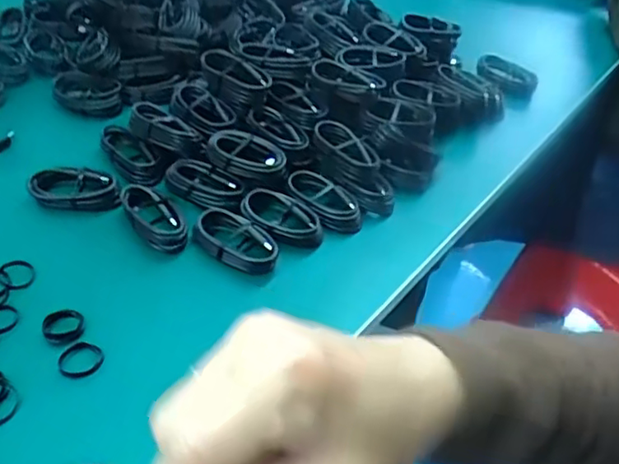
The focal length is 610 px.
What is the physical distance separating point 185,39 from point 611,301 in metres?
0.679

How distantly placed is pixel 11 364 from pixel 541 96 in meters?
0.613

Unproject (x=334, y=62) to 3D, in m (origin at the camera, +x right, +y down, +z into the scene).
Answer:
(0.024, -0.164, 0.590)

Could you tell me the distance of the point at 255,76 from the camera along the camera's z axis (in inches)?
22.21

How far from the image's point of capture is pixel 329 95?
58.1cm

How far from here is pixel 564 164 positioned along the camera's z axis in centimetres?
80.2

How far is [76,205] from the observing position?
49.6 cm

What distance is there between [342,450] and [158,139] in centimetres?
39.2

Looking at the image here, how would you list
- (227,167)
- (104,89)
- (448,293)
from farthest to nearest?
(448,293)
(104,89)
(227,167)

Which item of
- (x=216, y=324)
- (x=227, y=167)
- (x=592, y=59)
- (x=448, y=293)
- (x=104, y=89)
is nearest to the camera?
(x=216, y=324)

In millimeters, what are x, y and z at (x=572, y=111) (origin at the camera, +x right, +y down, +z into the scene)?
(319, -146, 739)

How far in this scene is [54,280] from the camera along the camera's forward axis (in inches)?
17.80

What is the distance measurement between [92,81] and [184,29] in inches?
4.17

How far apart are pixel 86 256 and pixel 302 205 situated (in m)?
0.176

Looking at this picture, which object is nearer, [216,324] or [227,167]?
[216,324]

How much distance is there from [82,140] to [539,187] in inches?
23.83

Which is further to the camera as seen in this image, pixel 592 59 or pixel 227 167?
pixel 592 59

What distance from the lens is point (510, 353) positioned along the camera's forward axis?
26.0 centimetres

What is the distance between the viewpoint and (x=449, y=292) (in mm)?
1121

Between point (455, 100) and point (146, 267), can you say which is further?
point (455, 100)

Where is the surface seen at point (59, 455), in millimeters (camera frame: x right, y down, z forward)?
(-153, 137, 373)

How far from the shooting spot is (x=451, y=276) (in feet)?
3.579

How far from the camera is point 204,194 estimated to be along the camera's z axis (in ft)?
1.678
